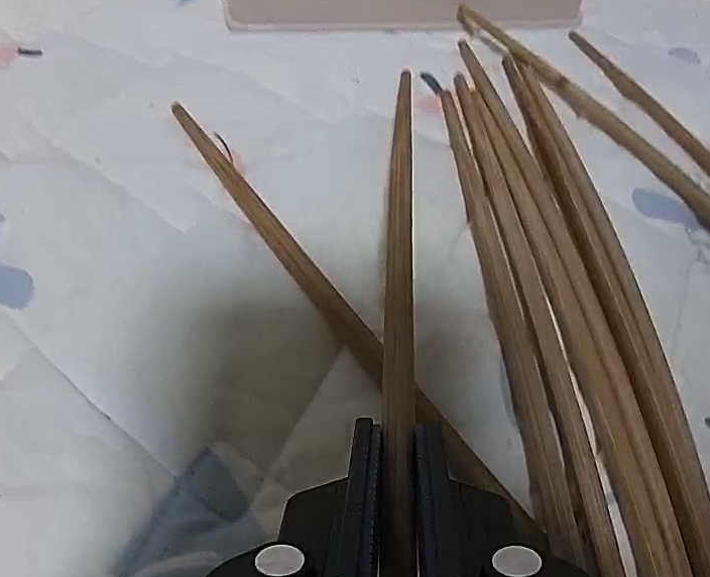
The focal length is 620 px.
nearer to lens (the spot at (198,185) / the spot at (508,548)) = The spot at (508,548).
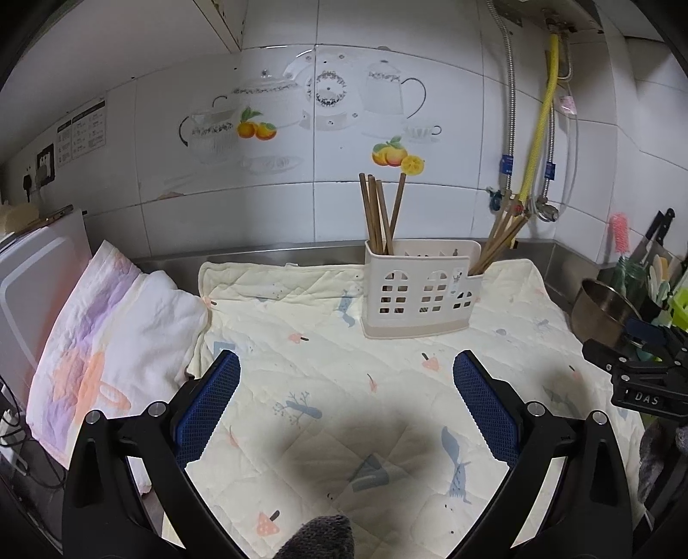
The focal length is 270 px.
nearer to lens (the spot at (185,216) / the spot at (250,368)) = The spot at (250,368).
